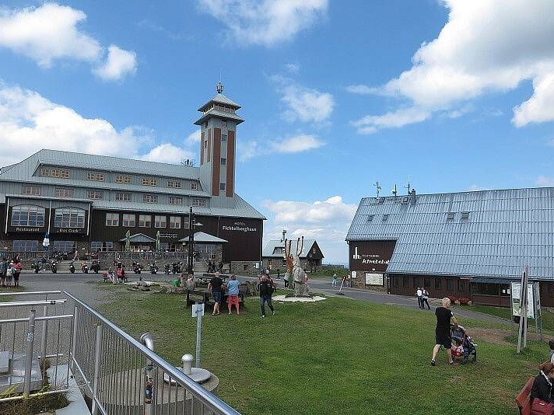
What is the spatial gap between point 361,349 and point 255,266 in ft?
171

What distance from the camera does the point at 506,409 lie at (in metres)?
8.23

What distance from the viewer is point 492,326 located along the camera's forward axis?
20.8m

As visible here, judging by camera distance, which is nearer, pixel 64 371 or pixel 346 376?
pixel 64 371

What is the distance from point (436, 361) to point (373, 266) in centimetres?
3557

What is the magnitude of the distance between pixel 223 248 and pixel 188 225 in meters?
6.16

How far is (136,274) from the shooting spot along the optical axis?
4571cm

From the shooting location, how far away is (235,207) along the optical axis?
66.7 meters

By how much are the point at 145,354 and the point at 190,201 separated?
59.9 m

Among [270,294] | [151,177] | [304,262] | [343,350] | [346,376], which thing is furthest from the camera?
[304,262]

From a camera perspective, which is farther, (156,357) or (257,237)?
(257,237)

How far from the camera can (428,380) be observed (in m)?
9.79

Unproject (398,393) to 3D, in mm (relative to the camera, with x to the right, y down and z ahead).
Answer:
(2598, 3977, 8748)

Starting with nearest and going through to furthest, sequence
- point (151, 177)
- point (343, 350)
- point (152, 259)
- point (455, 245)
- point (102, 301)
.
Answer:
point (343, 350) < point (102, 301) < point (455, 245) < point (152, 259) < point (151, 177)

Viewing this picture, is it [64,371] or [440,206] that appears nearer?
[64,371]

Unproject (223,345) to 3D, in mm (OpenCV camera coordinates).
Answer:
(-1599, 4143, 12366)

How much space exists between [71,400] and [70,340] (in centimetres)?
140

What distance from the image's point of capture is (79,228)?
169ft

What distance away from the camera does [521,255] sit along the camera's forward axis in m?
35.8

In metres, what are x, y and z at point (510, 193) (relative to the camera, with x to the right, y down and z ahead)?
(23.46, -1.45, 41.13)

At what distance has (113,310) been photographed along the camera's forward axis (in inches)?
737

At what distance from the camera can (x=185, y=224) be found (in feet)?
198

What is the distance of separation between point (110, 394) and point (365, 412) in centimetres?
470
